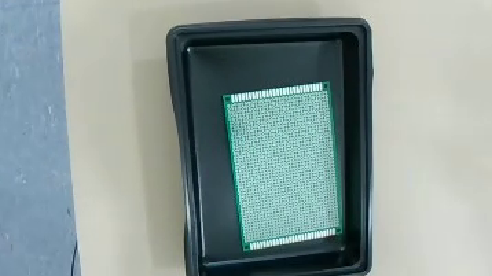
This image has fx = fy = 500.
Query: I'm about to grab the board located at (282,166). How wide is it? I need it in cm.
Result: About 7.8 centimeters.
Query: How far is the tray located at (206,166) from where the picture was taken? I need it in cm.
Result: The depth is 35.5 centimeters.
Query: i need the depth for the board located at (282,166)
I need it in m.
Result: Around 0.361 meters.
